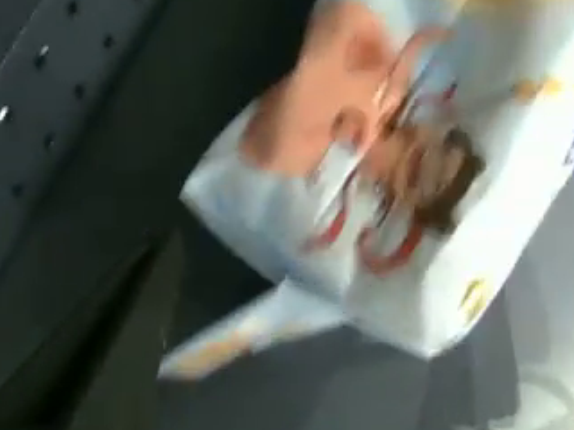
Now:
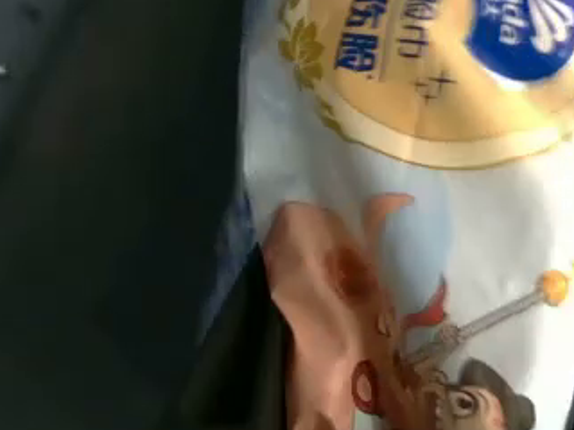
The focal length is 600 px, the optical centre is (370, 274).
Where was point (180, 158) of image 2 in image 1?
hidden
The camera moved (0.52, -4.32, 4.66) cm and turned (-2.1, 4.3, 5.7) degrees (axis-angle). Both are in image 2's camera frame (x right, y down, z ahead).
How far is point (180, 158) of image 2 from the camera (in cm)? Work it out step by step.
Match in image 1: hidden, so can't triangulate
Depth: about 20.5 cm
